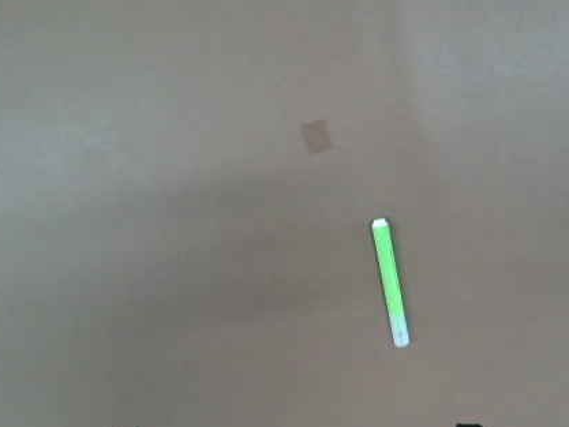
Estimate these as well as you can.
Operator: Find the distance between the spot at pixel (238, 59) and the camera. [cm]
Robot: 50.4 cm
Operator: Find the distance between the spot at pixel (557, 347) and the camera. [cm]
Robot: 50.1 cm
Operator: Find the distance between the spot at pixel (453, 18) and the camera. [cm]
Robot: 46.2 cm
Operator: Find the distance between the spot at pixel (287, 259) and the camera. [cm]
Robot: 53.4 cm
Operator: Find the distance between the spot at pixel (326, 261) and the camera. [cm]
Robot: 52.7 cm
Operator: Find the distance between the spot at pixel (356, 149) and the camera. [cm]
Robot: 50.0 cm
